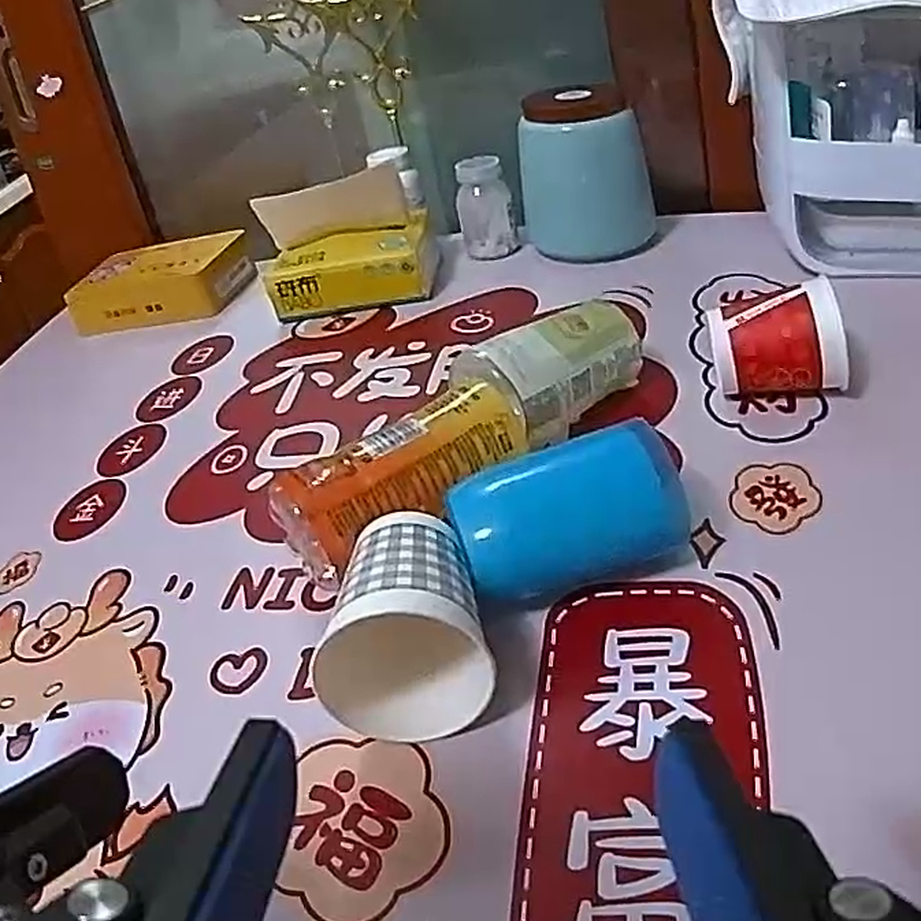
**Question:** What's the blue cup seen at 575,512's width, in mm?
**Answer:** 63 mm

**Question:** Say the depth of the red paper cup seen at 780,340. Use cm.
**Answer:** 45 cm

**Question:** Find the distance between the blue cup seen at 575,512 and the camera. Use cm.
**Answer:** 37 cm

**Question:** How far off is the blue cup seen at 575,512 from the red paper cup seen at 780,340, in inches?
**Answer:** 7 in

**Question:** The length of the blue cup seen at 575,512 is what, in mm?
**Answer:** 100 mm

